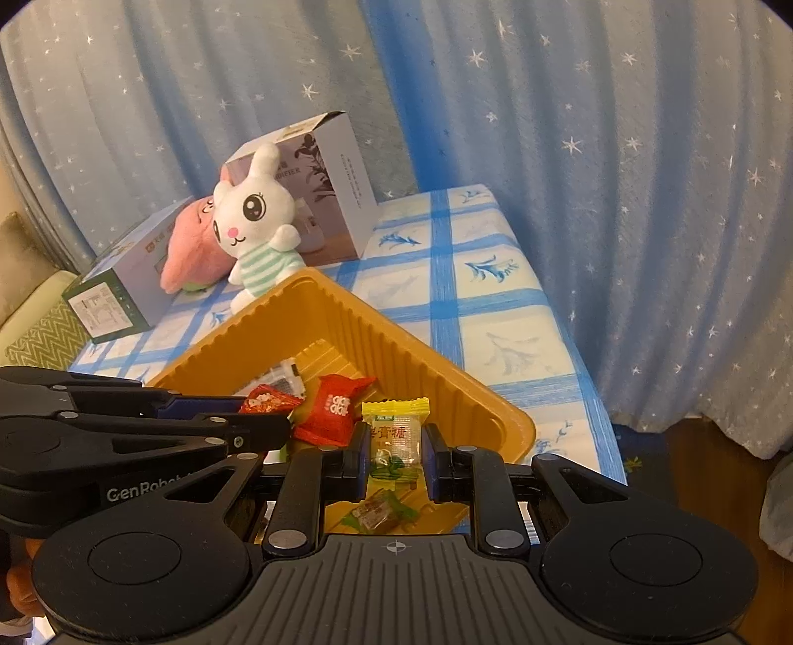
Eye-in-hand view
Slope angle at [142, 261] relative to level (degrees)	87 degrees
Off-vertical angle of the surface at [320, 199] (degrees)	2 degrees
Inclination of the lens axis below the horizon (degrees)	39 degrees
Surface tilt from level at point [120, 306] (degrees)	88 degrees
